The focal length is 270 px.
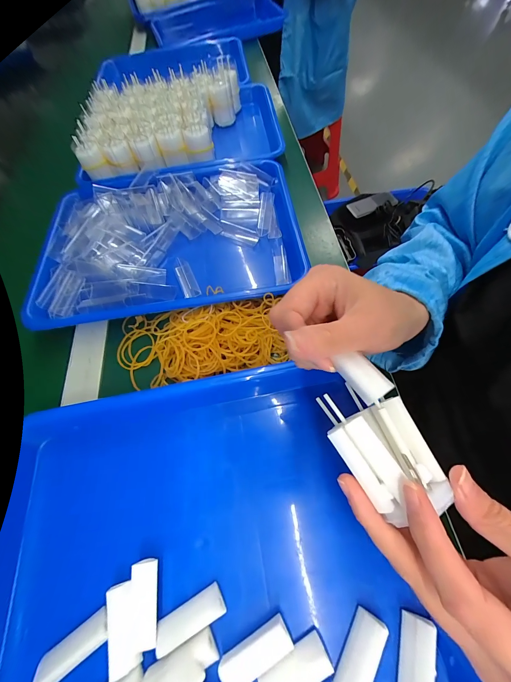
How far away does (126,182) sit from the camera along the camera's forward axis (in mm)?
402

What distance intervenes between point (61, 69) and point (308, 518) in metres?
1.03

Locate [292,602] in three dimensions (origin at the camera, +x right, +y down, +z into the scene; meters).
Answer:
(0.026, 0.184, 0.191)

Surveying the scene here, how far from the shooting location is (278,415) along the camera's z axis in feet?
0.83

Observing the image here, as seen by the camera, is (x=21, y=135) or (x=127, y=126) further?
(x=21, y=135)

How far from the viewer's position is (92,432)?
0.791 ft

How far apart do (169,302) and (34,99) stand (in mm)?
878

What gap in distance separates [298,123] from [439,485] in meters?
1.30

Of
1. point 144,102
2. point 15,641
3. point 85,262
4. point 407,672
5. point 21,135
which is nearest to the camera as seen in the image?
point 407,672

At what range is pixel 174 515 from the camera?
0.721 feet

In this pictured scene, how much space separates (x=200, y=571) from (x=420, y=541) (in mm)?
164

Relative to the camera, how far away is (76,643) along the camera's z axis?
0.598ft

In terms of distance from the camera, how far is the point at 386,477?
13.9 centimetres

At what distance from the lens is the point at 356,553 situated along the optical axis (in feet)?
0.65

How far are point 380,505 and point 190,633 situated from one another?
0.512ft

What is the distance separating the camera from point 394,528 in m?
0.14

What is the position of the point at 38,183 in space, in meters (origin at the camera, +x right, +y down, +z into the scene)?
(-0.779, -0.566, 0.974)

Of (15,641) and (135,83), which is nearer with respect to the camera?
(15,641)

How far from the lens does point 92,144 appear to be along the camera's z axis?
0.39 meters

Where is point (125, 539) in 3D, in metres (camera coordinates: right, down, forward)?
(-0.102, 0.156, 0.214)

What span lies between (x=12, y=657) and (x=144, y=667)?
0.322 feet

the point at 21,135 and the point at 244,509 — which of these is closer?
the point at 244,509

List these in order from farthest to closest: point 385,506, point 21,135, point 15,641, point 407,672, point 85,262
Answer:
point 21,135 → point 85,262 → point 15,641 → point 407,672 → point 385,506
